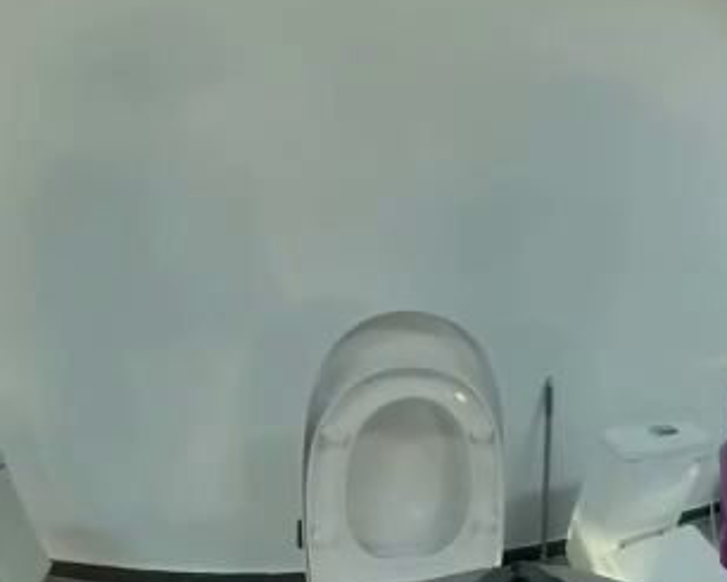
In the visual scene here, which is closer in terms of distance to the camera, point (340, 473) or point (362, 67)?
point (340, 473)

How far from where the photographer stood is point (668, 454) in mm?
604

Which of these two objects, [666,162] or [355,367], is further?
[666,162]

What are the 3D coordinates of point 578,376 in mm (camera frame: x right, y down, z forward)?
(648, 246, 950)

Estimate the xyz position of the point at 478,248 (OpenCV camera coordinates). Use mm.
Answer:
(290, -120, 928)

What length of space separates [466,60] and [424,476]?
1009mm

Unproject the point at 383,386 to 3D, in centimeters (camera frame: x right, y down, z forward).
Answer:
(2.9, 15.6, 60.2)

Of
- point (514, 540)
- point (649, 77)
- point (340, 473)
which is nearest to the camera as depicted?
point (340, 473)

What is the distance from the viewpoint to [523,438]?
3.178ft

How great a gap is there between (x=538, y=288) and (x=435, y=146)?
464 mm

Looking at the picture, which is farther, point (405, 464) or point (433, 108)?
point (433, 108)

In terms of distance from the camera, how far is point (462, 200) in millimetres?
921

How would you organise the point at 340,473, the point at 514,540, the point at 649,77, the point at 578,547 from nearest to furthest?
the point at 340,473
the point at 578,547
the point at 649,77
the point at 514,540

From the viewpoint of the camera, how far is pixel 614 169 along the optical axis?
2.957 ft

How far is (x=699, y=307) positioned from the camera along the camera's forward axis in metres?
0.920

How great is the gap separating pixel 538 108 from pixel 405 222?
18.89 inches

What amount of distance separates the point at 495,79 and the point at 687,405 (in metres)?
1.324

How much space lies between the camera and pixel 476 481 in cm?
62.0

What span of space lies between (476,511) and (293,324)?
62.6 centimetres

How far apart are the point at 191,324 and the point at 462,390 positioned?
28.02 inches

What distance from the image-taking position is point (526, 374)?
37.45 inches

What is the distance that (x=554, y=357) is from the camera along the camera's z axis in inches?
37.25

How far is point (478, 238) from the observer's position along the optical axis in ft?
3.040
